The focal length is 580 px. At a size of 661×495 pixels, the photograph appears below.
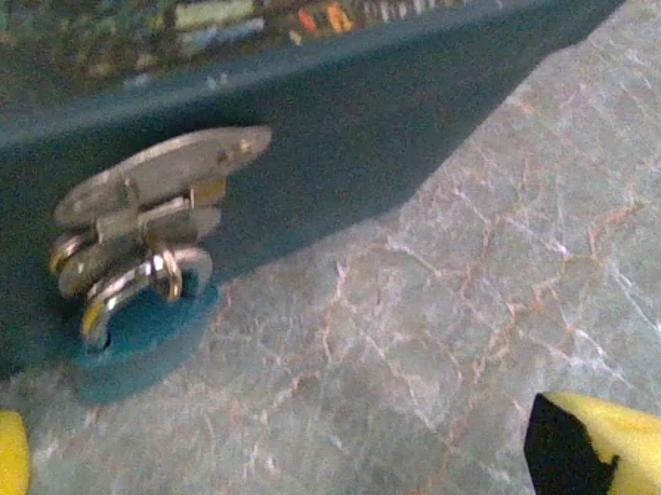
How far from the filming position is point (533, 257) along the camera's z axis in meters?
0.15

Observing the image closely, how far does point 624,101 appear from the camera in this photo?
0.651 feet

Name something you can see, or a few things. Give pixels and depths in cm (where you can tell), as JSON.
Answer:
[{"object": "hasp", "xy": [157, 170], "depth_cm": 5.7}, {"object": "padlock", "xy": [136, 330]}]

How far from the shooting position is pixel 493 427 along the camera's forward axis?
131 mm

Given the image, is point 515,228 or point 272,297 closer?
point 272,297

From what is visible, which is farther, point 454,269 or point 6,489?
point 454,269

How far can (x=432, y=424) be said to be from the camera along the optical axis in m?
0.13

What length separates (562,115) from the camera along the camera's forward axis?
0.603 ft

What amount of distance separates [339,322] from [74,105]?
8.9 centimetres

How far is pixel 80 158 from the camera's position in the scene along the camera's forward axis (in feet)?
0.16

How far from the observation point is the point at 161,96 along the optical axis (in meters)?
0.05

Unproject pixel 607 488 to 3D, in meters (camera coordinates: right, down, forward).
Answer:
(0.035, 0.030, 0.079)

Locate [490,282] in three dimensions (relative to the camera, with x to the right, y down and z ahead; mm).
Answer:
(38, 8, 147)

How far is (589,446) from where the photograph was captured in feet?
0.27

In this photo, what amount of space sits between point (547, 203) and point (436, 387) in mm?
66

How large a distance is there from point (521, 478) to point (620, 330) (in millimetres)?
51

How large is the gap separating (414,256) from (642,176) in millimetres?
89

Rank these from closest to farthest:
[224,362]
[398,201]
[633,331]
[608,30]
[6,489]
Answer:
[6,489], [224,362], [398,201], [633,331], [608,30]
